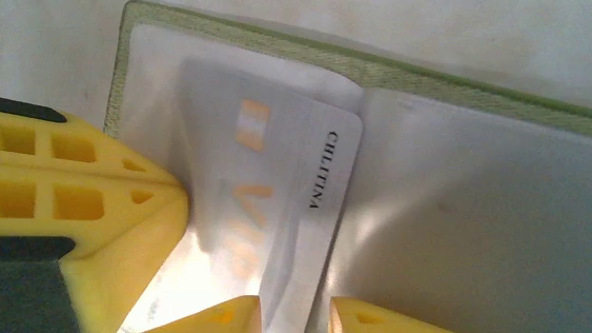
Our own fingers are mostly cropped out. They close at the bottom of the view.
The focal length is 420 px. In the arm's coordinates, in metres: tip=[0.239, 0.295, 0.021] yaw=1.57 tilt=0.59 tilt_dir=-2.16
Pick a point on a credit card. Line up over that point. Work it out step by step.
Credit card: pixel (276, 189)
Spot straight below the gripper: (313, 302)
Offset right in the picture ≈ -0.011 m
Offset up in the picture ≈ 0.026 m
Picture right, in the arm's axes = (cos(yaw), sin(yaw)) = (cos(1.57), sin(1.57)) = (0.001, 1.000)
Picture up, in the arm's axes = (-sin(yaw), cos(yaw)) = (-1.000, 0.001)
Move = offset right × picture right + offset up × picture up = -0.011 × (0.001, 1.000) + 0.026 × (-1.000, 0.001) = (-0.026, -0.011) m
Target = tip + move = (0.239, 0.295) + (-0.026, -0.011) = (0.213, 0.284) m
Length of the move = √((-0.026)² + (-0.011)²) = 0.028 m
Lined up already (within 0.02 m)? 0.028 ≥ 0.02, so no
